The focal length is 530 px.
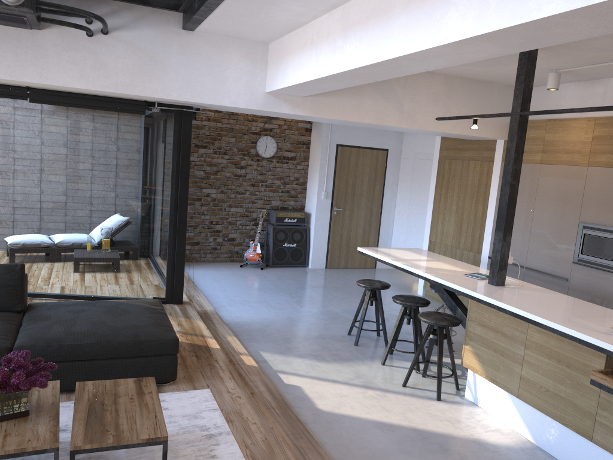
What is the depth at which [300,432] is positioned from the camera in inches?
133

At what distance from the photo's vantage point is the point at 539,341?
3.57 meters

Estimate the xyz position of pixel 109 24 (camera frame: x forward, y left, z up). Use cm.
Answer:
(447, 166, 179)

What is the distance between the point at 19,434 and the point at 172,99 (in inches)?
128

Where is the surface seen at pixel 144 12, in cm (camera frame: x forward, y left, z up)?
(455, 139, 194)

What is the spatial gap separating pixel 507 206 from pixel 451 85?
2066mm

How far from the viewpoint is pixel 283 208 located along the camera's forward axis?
9180 millimetres

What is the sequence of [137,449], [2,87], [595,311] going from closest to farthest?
1. [137,449]
2. [595,311]
3. [2,87]

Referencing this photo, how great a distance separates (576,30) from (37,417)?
2.86 m

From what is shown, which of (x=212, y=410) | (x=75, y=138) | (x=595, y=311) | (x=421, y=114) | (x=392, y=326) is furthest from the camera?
(x=392, y=326)

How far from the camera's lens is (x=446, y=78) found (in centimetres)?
581

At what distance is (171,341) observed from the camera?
11.8ft

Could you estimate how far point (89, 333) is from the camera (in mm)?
3499

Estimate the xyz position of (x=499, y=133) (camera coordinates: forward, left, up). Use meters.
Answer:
(6.21, -2.26, 1.23)

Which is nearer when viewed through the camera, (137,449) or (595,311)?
(137,449)

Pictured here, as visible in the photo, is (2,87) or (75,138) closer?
(2,87)

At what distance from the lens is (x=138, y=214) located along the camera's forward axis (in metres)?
5.46

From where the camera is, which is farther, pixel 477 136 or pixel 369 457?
pixel 477 136

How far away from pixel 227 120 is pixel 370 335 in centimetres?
451

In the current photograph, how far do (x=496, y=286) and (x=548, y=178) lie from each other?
1.92m

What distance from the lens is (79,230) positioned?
214 inches

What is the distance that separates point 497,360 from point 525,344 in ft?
1.06

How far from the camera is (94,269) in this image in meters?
5.50
